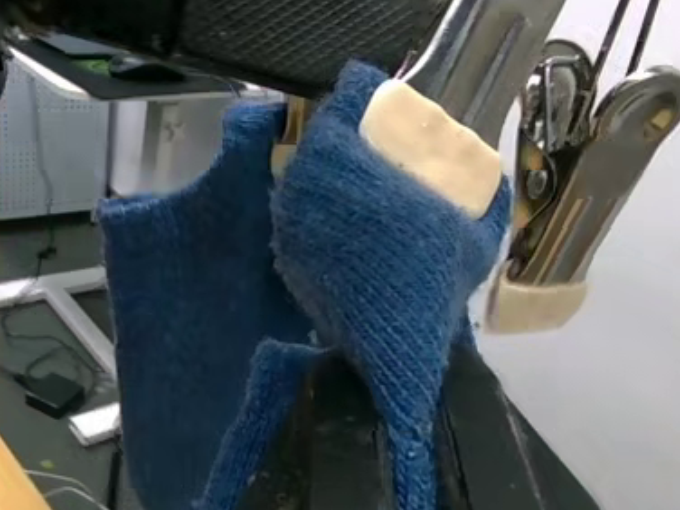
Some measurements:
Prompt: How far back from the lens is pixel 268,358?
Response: about 3.4 inches

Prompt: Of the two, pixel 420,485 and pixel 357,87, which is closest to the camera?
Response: pixel 420,485

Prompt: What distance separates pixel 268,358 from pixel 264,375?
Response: about 0.1 inches

